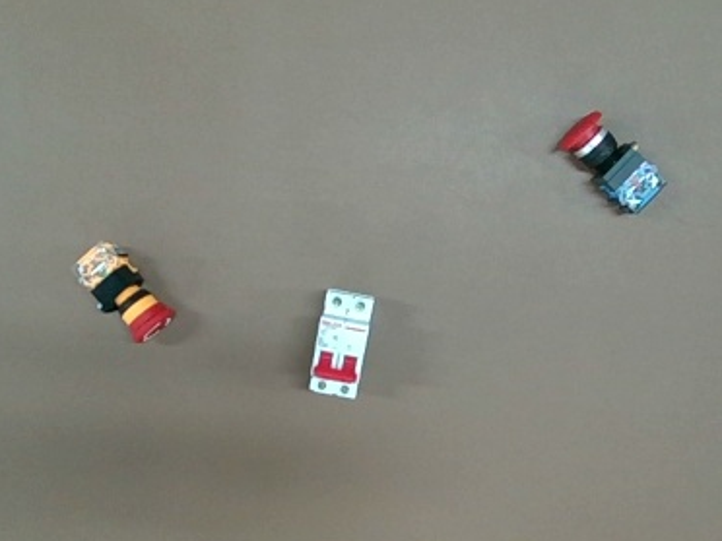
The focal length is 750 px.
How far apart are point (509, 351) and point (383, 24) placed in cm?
27.1

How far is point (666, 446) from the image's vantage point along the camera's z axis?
23.43 inches

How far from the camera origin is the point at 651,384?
1.946ft

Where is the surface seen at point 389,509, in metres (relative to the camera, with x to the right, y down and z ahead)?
(0.023, 0.197, 0.605)

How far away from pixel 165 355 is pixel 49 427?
114mm

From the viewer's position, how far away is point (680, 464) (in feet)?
1.953

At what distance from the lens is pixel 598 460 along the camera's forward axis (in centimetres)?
59.8

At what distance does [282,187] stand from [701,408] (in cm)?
38.1

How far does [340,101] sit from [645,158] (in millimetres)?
240

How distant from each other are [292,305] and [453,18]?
25.2 centimetres

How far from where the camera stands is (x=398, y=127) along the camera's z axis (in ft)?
1.937

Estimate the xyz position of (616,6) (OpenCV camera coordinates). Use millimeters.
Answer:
(194, -200, 580)

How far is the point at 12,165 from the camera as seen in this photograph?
0.601m

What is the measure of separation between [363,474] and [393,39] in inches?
13.49

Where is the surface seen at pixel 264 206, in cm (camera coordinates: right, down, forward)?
(-7.4, -4.9, 59.6)

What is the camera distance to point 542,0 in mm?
582

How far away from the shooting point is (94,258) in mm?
575

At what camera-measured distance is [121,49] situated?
0.594m
